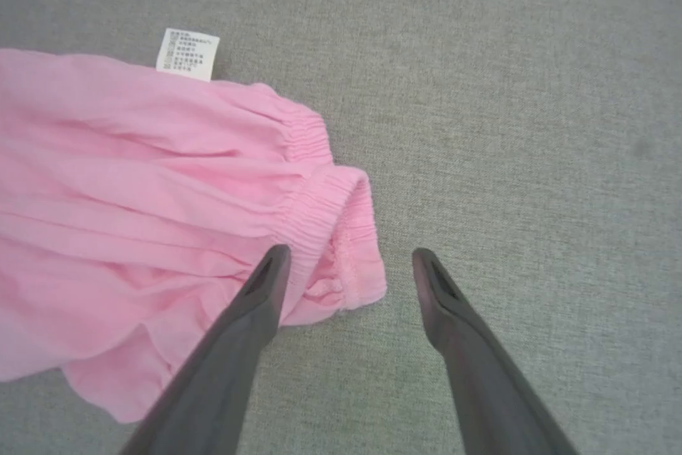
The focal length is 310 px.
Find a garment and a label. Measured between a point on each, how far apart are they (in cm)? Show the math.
Garment: at (94, 222), depth: about 12.9 cm
Label: at (187, 53), depth: about 14.2 cm
Difference in the image plane: about 8.5 cm
Depth difference = 14.2 - 12.9 = 1.3 cm
Total distance = sqrt(difference in the image plane^2 + depth difference^2) = sqrt(8.5^2 + 1.3^2) = 8.6 cm
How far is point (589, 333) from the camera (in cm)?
13.5
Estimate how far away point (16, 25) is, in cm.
17.0
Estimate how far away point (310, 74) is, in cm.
15.4
